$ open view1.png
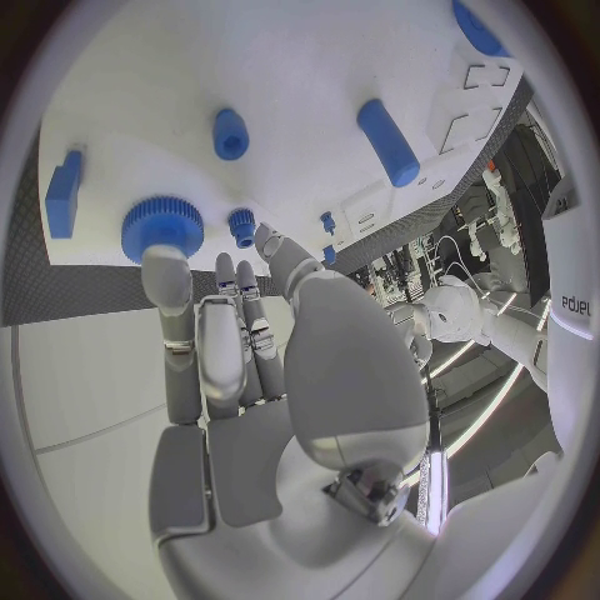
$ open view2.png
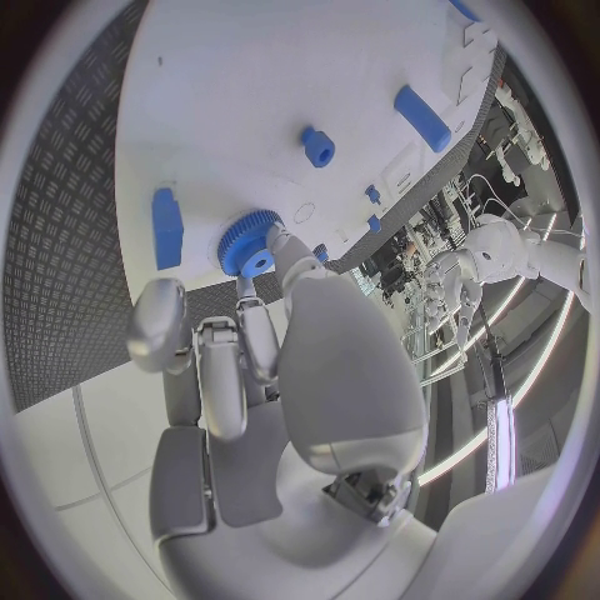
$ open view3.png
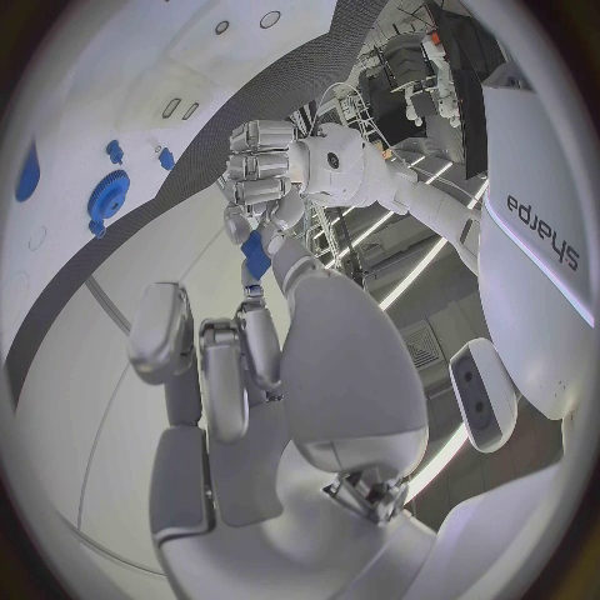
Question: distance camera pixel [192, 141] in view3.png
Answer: Looks like 216 millimeters.

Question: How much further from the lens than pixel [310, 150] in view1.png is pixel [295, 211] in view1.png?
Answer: About 66 millimeters.

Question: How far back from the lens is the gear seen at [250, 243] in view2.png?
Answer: 118 millimeters, roughly.

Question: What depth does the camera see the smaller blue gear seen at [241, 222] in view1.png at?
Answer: It's about 122 millimeters away.

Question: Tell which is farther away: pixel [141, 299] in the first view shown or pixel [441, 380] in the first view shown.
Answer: Farther: pixel [441, 380] in the first view shown

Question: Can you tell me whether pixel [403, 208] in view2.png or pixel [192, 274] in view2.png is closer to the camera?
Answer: I'd say pixel [192, 274] in view2.png.

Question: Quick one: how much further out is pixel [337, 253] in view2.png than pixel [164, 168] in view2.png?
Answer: It's 292 millimeters deeper.

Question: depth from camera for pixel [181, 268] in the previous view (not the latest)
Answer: 113 millimeters from the camera.

